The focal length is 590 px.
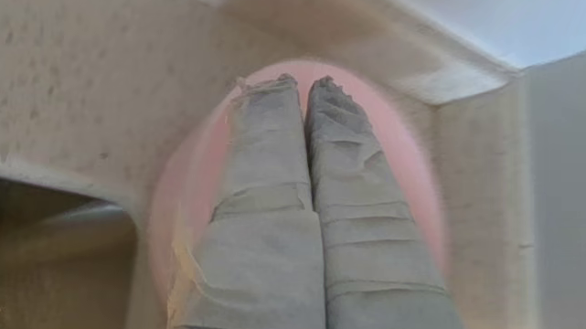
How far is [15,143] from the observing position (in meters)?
0.196

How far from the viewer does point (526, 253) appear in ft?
1.017

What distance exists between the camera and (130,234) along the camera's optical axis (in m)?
0.225

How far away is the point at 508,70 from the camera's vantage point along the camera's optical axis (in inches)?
12.94

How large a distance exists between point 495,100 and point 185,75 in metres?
0.178

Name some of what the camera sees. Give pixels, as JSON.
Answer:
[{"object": "pink bowl", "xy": [204, 168]}]

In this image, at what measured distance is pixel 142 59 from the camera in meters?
0.232

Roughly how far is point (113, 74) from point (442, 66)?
6.70 inches

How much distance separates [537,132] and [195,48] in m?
0.188

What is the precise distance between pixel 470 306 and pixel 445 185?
0.209ft

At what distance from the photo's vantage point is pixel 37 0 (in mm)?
207

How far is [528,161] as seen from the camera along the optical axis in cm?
32.1

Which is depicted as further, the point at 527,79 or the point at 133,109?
the point at 527,79

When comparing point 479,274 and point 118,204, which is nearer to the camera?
point 118,204

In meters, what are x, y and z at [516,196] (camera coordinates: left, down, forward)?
(-0.115, 0.016, 0.318)

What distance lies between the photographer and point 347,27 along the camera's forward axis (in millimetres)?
278

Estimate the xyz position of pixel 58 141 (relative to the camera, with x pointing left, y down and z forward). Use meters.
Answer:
(0.085, -0.008, 0.206)

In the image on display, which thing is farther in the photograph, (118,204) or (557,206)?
(557,206)
